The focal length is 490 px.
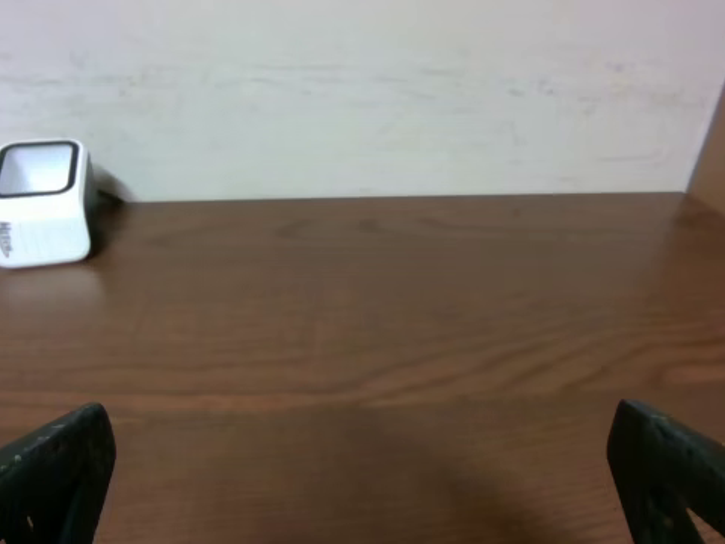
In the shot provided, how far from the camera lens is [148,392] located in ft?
1.05

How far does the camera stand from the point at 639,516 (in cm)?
8.5

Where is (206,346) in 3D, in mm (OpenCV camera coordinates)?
(-116, 56, 362)

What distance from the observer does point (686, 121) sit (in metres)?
0.60

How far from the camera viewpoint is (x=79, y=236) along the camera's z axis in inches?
17.29

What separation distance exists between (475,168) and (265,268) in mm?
299

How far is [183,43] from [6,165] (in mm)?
208

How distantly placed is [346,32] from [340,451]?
0.42 meters

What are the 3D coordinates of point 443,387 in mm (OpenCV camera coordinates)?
(55, 78, 334)

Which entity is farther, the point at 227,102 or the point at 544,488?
the point at 227,102

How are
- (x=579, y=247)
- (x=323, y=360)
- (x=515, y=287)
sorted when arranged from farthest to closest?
(x=579, y=247)
(x=515, y=287)
(x=323, y=360)

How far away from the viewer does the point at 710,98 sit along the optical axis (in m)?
0.59

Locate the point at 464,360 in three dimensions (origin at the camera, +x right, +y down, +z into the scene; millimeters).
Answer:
(74, 64, 359)

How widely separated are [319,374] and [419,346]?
0.261 feet

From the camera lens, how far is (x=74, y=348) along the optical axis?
1.161 ft

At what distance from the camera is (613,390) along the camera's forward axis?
337 mm

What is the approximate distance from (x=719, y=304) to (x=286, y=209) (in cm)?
43.9

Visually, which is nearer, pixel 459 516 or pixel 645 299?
pixel 459 516

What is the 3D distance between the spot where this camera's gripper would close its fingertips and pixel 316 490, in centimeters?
19.1

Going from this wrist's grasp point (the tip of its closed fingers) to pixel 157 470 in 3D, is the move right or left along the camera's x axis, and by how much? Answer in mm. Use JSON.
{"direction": "left", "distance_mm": 113}

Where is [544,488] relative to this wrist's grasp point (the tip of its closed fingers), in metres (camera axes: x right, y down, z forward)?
(0.102, 0.085, 0.177)

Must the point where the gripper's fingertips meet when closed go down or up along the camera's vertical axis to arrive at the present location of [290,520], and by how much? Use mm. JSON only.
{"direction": "down", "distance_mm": 93}

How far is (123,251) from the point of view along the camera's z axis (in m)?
0.48

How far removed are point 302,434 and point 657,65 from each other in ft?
1.88

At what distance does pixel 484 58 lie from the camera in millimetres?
538

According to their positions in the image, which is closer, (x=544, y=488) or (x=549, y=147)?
(x=544, y=488)

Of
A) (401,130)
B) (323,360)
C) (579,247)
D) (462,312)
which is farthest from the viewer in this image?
(401,130)
